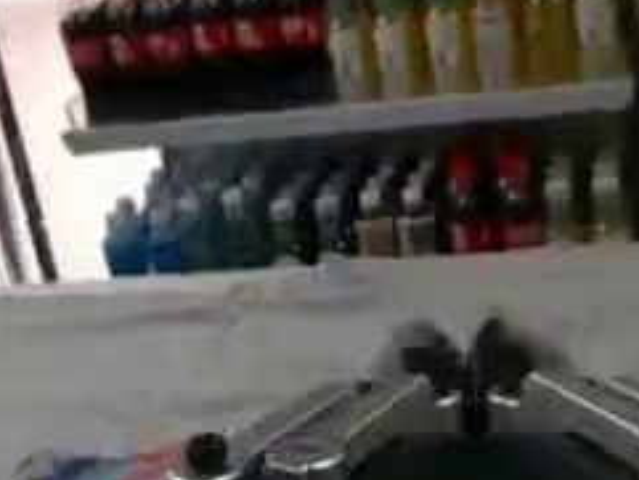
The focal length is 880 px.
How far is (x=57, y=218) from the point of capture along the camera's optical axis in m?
2.330

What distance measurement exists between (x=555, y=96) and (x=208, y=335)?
0.834 m

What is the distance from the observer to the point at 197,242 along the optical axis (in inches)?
57.86

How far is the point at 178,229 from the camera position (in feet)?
4.867

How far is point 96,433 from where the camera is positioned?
0.424 metres

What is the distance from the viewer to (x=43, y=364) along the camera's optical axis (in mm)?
508

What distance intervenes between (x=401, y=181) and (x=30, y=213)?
1.918ft

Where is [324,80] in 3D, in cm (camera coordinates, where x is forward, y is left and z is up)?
(135.5, -1.1, 24.6)

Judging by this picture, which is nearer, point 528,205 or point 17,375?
point 17,375

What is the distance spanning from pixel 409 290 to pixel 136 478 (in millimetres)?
186

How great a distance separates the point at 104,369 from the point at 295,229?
0.940 m

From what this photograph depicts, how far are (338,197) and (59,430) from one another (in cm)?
99.5

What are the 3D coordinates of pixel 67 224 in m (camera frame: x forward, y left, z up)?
(2.326, 0.623, 0.045)

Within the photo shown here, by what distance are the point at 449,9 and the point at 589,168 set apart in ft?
1.107

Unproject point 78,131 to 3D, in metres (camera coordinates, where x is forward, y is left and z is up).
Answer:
(1.464, 0.380, 0.177)

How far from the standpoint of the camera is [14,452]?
0.424 m

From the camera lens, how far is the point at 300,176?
1.527m

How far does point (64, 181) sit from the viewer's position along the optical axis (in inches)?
89.88

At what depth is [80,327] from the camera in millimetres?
546
